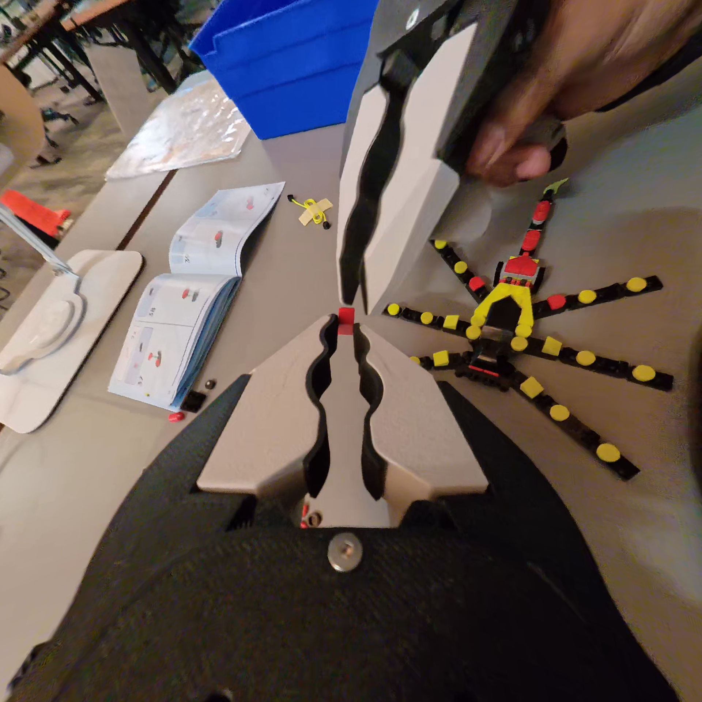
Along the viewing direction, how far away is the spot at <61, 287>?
About 38.0 centimetres.
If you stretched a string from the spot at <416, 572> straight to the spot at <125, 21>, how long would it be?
Estimated: 266.6 centimetres.
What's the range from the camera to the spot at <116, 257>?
Approximately 37.4 centimetres.
